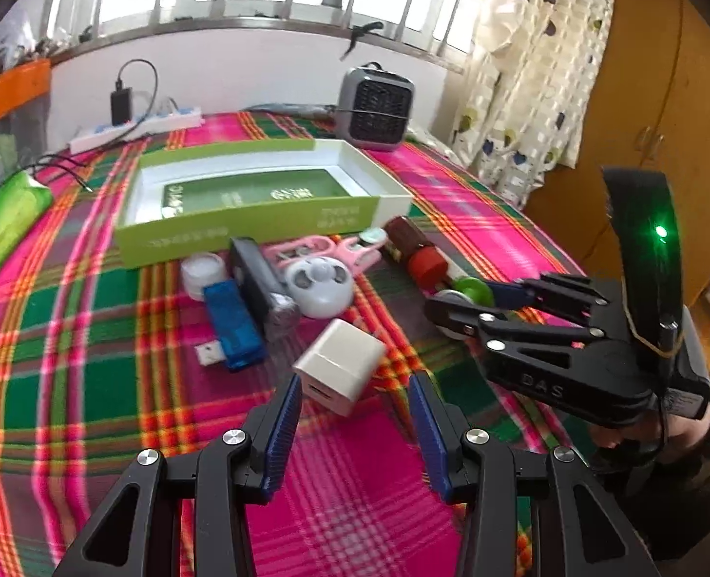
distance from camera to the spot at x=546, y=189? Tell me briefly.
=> 34.7 inches.
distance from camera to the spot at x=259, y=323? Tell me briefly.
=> 6.1 inches.
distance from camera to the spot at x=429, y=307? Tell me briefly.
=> 7.3 inches.
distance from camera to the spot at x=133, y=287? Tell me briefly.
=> 6.4 inches.
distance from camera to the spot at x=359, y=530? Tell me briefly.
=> 3.9 inches.
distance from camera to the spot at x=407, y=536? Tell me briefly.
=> 3.9 inches.
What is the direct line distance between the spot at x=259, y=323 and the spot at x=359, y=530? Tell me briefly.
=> The distance is about 4.5 inches.
